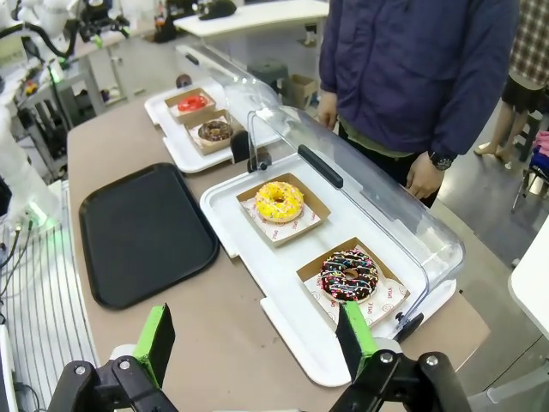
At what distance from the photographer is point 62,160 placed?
184.0 centimetres

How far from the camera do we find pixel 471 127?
499mm

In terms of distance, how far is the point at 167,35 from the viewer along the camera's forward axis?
2.379m

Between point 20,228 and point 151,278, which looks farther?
point 20,228

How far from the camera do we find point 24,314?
1.932ft

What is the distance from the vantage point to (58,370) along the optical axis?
50.6 cm

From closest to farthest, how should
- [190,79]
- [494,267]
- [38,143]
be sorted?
[190,79] < [494,267] < [38,143]

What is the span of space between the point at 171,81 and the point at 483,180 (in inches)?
108.99

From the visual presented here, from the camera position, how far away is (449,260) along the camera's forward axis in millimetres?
345

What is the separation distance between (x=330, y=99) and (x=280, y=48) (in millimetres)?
1847

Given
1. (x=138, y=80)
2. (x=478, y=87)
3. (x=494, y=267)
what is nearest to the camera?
(x=478, y=87)

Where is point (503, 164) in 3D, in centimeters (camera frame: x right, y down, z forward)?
(177.0, -36.9, 192.4)

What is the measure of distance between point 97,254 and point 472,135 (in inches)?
31.13

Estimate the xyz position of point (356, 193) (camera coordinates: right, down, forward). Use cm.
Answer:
(11.3, -2.6, 42.1)

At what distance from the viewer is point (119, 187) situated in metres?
0.700

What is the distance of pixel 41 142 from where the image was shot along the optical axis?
164.4 centimetres

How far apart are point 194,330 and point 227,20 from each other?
5.562 feet

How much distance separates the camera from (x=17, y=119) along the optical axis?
1499 millimetres

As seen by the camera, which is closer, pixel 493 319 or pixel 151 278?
pixel 151 278

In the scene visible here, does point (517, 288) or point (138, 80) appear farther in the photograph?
point (138, 80)

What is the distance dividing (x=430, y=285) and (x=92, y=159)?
0.888 m

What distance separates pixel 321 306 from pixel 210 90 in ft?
2.729

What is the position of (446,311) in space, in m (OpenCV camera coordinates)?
(0.294, 0.170, 0.458)
